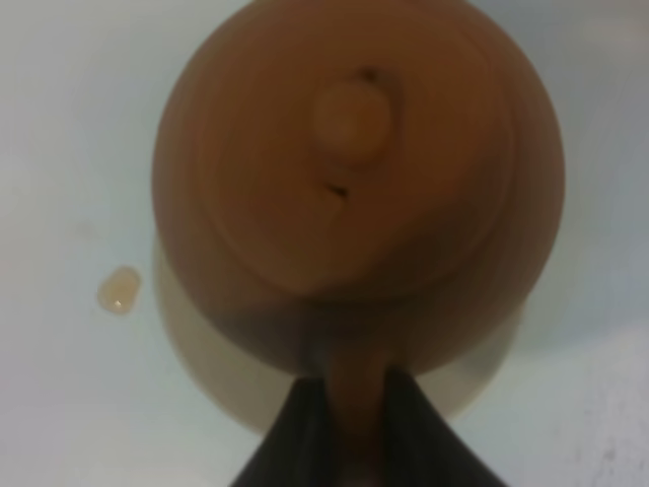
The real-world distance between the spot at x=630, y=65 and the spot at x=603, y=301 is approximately 8 centimeters.
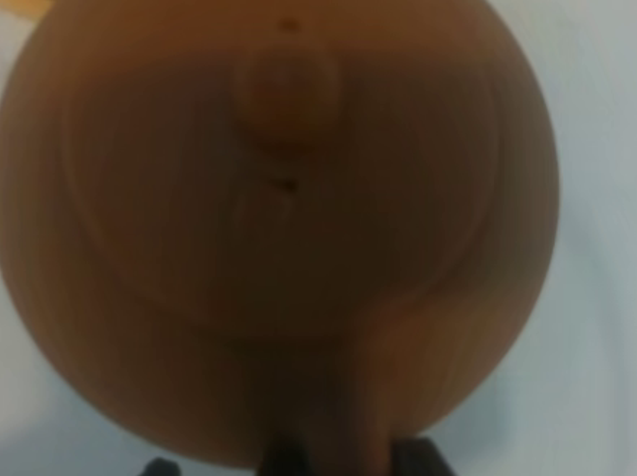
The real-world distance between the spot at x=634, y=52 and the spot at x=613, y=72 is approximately 1 centimeter.
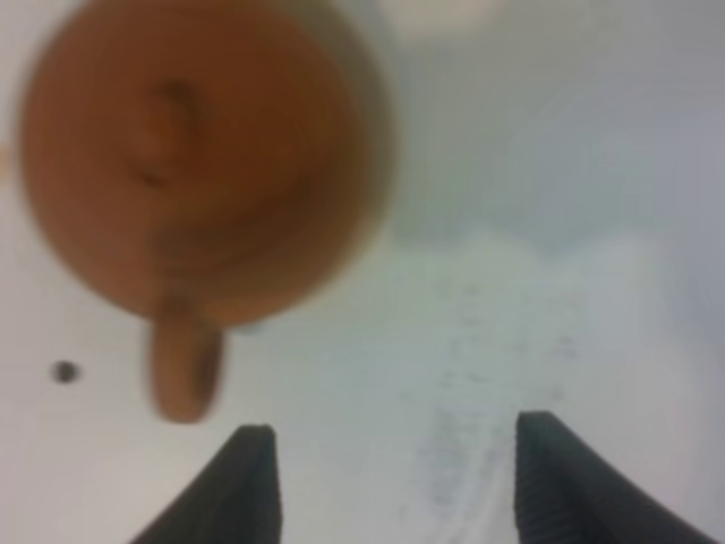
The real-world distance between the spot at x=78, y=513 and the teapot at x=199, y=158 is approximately 15 centimeters.
